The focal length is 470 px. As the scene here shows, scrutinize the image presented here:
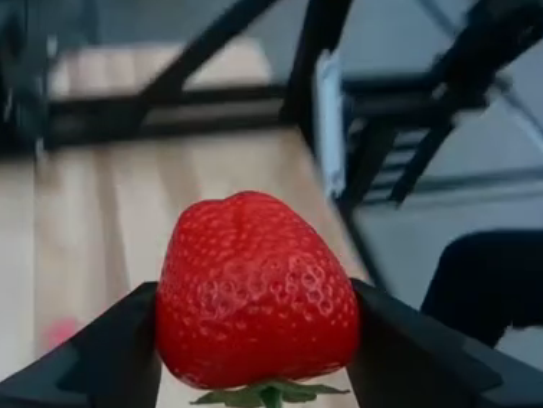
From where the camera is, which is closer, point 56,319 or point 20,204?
point 56,319

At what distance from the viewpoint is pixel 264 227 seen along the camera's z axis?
0.323 ft

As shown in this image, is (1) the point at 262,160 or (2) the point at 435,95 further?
(2) the point at 435,95

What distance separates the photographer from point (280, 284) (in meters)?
0.086

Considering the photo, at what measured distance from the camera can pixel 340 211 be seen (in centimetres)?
53.4

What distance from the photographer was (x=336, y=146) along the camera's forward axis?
0.548 metres

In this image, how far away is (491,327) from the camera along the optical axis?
0.888m

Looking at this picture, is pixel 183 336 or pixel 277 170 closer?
pixel 183 336

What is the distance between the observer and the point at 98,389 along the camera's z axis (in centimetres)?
5.7

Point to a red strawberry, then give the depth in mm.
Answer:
(257, 291), 85 mm

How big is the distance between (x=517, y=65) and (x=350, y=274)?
94.19 inches

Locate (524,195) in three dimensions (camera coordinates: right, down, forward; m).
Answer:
(0.940, -0.030, 1.895)

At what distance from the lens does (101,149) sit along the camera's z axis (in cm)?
52.5

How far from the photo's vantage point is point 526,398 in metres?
0.060

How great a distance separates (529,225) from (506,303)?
107.8cm

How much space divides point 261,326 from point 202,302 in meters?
0.012

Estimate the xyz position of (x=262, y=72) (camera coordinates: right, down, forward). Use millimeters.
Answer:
(-15, -179, 650)

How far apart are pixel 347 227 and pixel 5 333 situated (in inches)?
14.01
